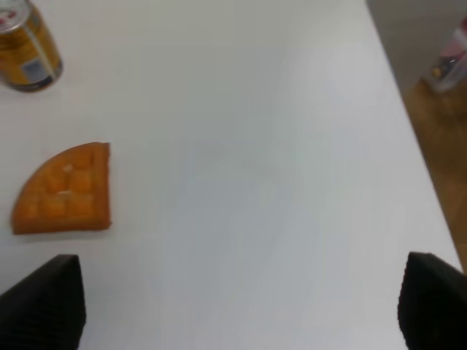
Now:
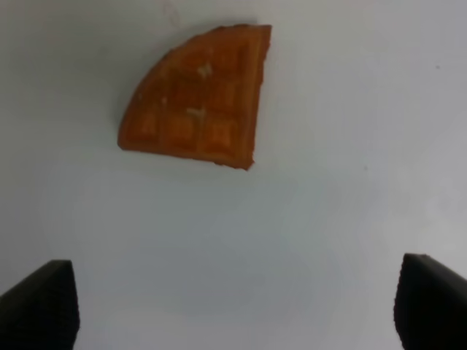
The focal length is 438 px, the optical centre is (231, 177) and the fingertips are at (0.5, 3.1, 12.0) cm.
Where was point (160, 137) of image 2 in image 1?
[41, 213]
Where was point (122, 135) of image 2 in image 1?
[14, 219]
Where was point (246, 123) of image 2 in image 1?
[101, 195]
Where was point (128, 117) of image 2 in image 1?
[19, 205]
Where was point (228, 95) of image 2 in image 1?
[86, 180]
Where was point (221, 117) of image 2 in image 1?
[83, 194]
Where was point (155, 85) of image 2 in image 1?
[35, 181]
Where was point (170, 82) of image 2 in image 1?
[45, 178]
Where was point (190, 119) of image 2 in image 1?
[62, 197]
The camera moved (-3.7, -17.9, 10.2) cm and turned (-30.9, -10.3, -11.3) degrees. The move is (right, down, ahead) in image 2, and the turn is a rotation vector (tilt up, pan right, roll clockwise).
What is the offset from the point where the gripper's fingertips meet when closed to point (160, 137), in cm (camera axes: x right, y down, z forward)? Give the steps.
Match in image 1: (41, 213)
Lens distortion: small
With the camera's turn undone = (41, 213) rotated by (30.9, 10.3, 11.3) degrees = (133, -67)
Shift in y = -67 − 137 = -204 px
Pixels from centre = -67 − 177 = -244 px
Depth = (focal length × move down − pixels from centre × move ahead) / shift = (438 × (-17.9) − (-244) × 10.2) / (-204) = (-7840.2 − (-2488.8)) / (-204) = -5351.4 / (-204) = 26.2 cm
Right of the camera = (x − centre x) × depth / focal length = (160 − 231) × 26.2 / 438 = -4.2 cm
Down from the camera = (y − centre y) × depth / focal length = (137 − 177) × 26.2 / 438 = -2.4 cm
From the fingertips = (right, down, depth) − fingertips = (-4.2, -2.4, 26.2) − (0.5, 3.1, 12.0) = (-4.7, -5.5, 14.2) cm
Between the fingers? no
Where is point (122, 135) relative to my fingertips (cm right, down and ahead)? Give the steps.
Match in image 1: (14, 219)
Lens distortion: small
With the camera's turn undone = (14, 219) rotated by (30.9, 10.3, 11.3) degrees = (106, -65)
Shift in y = -65 − 135 = -200 px
Pixels from centre = -65 − 177 = -242 px
Depth = (focal length × move down − pixels from centre × move ahead) / shift = (438 × (-17.9) − (-242) × 10.2) / (-200) = (-7840.2 − (-2468.4)) / (-200) = -5371.8 / (-200) = 26.9 cm
Right of the camera = (x − centre x) × depth / focal length = (122 − 231) × 26.9 / 438 = -6.7 cm
Down from the camera = (y − centre y) × depth / focal length = (135 − 177) × 26.9 / 438 = -2.6 cm
From the fingertips = (right, down, depth) − fingertips = (-6.7, -2.6, 26.9) − (0.5, 3.1, 12.0) = (-7.2, -5.7, 14.9) cm
Between the fingers? no
